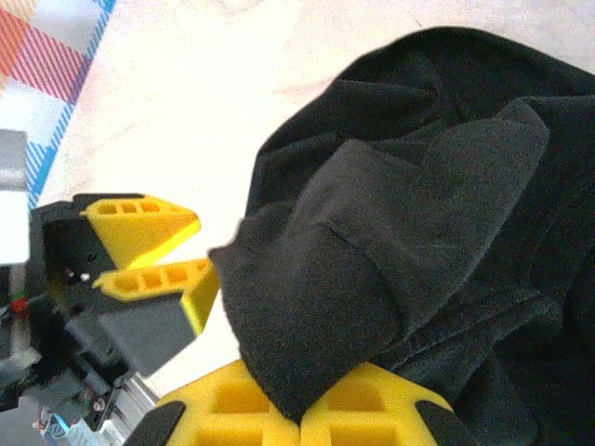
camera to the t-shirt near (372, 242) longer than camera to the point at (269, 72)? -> No.
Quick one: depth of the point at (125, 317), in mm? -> 158 millimetres or so.
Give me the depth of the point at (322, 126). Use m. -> 0.297 metres or so.
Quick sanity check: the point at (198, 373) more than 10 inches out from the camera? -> Yes.
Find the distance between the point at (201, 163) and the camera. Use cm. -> It's 42.6 centimetres away.
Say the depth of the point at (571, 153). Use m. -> 0.224 metres.
